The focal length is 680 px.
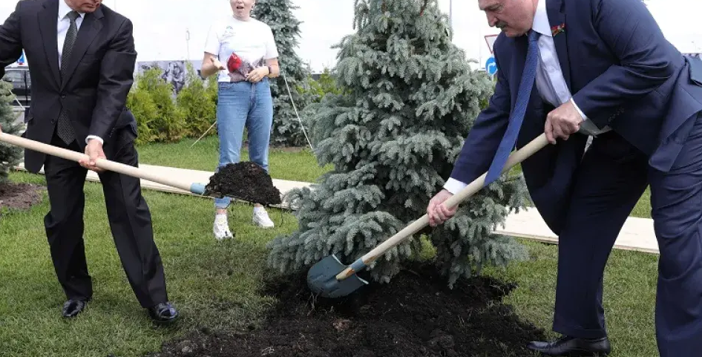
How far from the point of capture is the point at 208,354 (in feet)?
11.2

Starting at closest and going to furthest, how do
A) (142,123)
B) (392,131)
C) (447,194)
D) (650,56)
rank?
(650,56), (447,194), (392,131), (142,123)

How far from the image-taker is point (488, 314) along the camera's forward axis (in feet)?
14.0

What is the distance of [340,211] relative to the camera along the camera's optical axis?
437cm

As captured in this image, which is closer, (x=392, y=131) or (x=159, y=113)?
(x=392, y=131)

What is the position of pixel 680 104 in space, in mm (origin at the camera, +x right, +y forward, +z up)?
(1474, 3039, 332)

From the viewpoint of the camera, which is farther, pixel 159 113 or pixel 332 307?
pixel 159 113

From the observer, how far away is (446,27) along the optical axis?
4.46 meters

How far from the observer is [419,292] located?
4.39 meters

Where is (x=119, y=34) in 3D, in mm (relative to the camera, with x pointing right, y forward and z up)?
(-1410, 4173, 878)

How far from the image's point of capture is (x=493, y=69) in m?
18.1

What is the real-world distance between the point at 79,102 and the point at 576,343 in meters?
3.26

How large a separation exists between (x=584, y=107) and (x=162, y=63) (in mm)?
39189

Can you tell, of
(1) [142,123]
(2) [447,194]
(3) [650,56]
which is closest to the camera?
(3) [650,56]

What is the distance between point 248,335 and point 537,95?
1.98 meters

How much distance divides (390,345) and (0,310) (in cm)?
262

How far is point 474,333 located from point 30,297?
9.84 ft

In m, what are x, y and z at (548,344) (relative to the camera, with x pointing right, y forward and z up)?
(1.13, 3.90, -0.95)

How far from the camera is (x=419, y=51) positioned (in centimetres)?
439

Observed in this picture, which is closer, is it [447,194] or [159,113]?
[447,194]

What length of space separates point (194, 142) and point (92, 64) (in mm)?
11044

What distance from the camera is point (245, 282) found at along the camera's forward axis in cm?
497

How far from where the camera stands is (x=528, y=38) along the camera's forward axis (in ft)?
10.6
